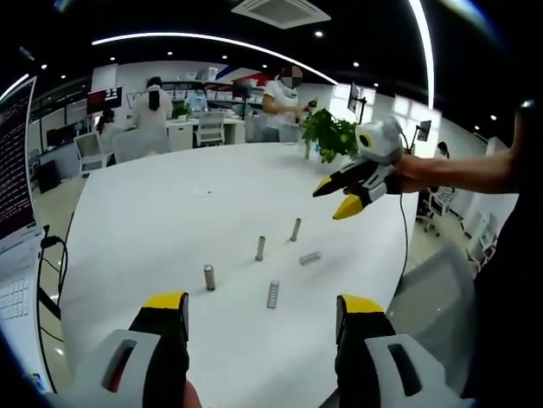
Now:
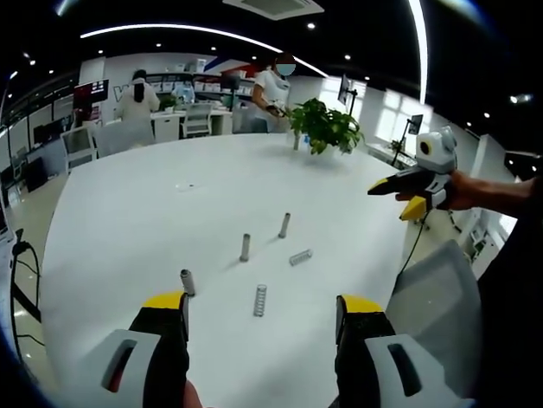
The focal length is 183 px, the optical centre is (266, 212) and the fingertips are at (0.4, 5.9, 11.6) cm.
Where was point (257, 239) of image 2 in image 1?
[270, 241]
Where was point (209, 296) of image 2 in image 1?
[226, 291]
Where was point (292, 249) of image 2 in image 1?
[303, 251]
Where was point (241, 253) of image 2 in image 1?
[257, 253]
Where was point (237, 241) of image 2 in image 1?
[252, 242]
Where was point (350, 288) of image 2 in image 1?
[354, 288]
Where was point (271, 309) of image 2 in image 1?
[283, 305]
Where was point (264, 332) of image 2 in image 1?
[275, 327]
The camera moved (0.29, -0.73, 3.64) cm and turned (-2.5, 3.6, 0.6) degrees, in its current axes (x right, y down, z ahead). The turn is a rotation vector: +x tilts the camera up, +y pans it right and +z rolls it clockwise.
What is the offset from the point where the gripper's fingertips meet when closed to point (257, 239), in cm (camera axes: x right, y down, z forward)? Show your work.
Match in image 1: (270, 241)
Lens distortion: small
Without the rotation = (270, 241) rotated by (2.5, -3.6, -0.6) degrees = (259, 233)
Parallax in y = 233 − 239 = -6 px, too small to triangulate
Depth ≈ 37.5 cm
Right of the camera = (x − centre x) × depth / focal length = (257 − 266) × 37.5 / 183 = -1.8 cm
Down from the camera = (y − centre y) × depth / focal length = (239 − 212) × 37.5 / 183 = 5.5 cm
From the fingertips = (right, down, depth) − fingertips = (-1.8, 5.5, 37.5) − (0.4, 5.9, 11.6) = (-2.2, -0.4, 25.9) cm
If I closed now, would that point be between the fingertips? no
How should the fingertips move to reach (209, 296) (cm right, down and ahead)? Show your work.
Match in image 1: (226, 291)
Lens distortion: too large to triangulate
Depth ≈ 24.9 cm
Right of the camera ≈ -8.6 cm
Down from the camera ≈ 12.8 cm
From the fingertips = (right, down, depth) − fingertips = (-8.6, 12.8, 24.9) − (0.4, 5.9, 11.6) = (-9.0, 6.9, 13.3) cm
If I closed now, would that point be between the fingertips? no
